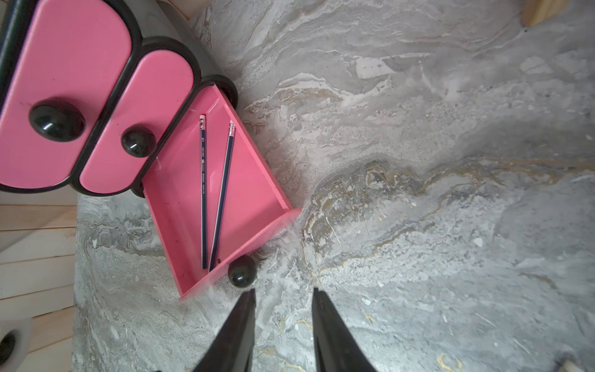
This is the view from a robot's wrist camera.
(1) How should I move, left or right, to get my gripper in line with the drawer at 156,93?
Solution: left
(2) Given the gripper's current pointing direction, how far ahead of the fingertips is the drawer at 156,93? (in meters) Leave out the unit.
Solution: 0.158
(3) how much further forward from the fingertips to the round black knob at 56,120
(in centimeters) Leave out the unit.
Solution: 9.7
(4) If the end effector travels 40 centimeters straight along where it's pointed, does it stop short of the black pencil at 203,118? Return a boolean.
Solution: false
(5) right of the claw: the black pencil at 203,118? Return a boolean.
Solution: false
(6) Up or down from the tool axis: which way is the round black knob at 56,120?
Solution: up
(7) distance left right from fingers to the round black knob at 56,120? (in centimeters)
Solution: left: 17.6
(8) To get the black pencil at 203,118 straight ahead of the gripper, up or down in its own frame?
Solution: up
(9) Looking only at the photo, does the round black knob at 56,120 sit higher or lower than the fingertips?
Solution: higher
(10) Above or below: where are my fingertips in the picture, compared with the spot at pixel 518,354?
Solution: above
